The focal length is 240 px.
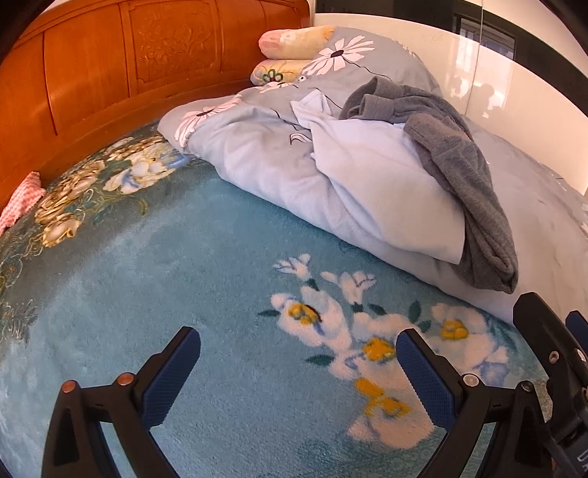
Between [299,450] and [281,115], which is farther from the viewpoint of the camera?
[281,115]

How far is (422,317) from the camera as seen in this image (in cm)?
17.5

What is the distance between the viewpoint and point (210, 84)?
2.438 ft

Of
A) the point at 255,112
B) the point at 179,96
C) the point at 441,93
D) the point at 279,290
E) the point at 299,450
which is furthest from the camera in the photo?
the point at 441,93

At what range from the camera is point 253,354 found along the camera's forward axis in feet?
0.51

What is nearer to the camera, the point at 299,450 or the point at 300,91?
the point at 299,450

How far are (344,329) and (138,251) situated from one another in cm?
22.7

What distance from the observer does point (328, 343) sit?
0.16 m

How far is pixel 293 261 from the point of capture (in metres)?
0.22

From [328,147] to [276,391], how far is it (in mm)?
240

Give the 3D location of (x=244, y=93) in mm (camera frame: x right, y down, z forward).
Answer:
(-102, -306, 423)

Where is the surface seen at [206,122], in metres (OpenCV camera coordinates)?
(-0.128, -0.176, 0.306)

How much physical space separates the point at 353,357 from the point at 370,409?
4.2 centimetres

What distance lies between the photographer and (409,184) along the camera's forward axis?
18.1 centimetres

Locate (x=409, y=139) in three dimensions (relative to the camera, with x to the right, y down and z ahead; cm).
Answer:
(12.2, -10.9, 21.8)

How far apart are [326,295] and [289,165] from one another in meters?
0.14

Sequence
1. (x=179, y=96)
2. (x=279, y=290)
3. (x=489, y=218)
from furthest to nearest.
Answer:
(x=179, y=96) > (x=279, y=290) > (x=489, y=218)

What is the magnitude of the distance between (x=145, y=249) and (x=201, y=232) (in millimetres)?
69

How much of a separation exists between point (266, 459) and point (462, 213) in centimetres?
23.2

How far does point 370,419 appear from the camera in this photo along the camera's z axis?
0.389 ft

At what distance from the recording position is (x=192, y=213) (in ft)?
0.89

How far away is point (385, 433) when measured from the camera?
109 mm

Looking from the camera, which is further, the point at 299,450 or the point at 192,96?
the point at 192,96
